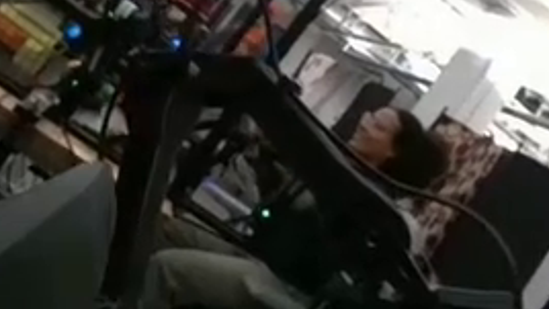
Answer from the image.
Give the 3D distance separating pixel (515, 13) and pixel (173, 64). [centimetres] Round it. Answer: 467 cm.
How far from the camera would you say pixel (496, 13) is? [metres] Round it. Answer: 4.79 m.
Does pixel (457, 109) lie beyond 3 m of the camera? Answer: Yes.
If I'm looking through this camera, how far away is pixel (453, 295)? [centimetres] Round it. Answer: 51 cm.
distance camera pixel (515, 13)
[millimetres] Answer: 4777 mm.
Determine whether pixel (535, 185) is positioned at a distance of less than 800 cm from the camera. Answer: Yes.
